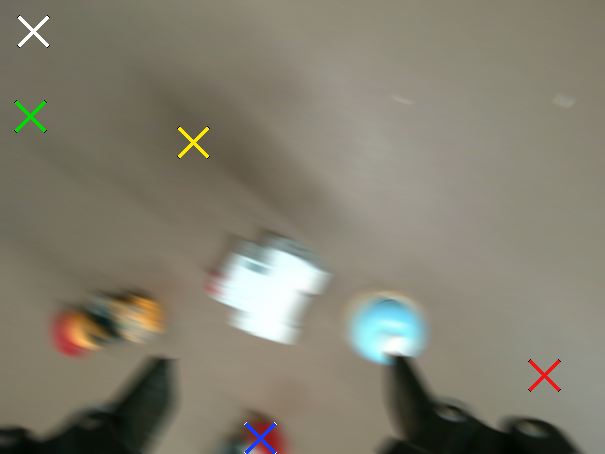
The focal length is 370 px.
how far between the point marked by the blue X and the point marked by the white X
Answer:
38.3 cm.
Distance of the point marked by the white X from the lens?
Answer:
26.3 cm.
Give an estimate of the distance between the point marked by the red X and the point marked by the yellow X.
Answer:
39.9 cm.
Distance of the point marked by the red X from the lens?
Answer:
36.3 cm.
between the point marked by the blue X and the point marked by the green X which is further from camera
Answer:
The point marked by the blue X.
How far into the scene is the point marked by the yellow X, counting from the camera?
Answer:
28.9 cm.
